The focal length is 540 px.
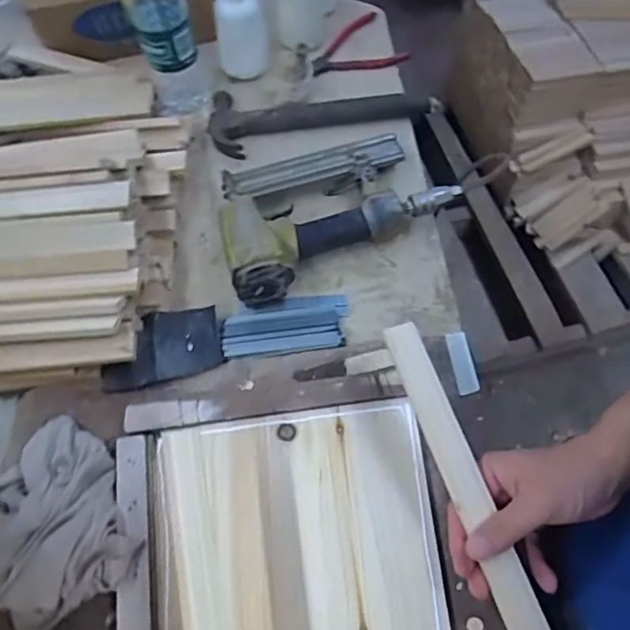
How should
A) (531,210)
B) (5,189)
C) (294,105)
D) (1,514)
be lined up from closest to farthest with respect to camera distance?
(1,514) < (5,189) < (294,105) < (531,210)

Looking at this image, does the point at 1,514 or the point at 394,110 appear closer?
the point at 1,514

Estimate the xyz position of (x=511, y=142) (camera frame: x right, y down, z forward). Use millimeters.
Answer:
(453, -398, 1251)

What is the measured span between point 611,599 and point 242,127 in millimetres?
600

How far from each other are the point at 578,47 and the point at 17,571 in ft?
4.382

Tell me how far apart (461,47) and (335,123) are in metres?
0.955

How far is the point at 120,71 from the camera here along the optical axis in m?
0.719

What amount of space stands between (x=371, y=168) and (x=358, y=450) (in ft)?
1.050

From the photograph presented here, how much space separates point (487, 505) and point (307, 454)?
0.510ft

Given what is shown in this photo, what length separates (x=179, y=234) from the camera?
0.608 m

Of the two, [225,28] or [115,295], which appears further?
[225,28]

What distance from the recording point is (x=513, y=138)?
1224mm

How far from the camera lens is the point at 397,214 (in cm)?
57.0

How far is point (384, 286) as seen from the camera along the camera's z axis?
0.585 m

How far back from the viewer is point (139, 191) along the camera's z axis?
592 millimetres

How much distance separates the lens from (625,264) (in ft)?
4.158

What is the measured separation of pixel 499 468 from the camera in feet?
1.384

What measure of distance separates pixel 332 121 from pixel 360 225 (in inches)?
7.62

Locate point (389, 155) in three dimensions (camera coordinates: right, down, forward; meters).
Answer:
(0.085, -0.183, 0.625)

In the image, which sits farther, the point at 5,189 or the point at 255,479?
the point at 5,189

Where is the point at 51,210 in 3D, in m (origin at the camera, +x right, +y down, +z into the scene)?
(-0.264, -0.105, 0.544)

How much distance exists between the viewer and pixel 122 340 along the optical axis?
1.678 feet

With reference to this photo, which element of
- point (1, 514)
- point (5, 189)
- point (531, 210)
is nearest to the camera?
point (1, 514)
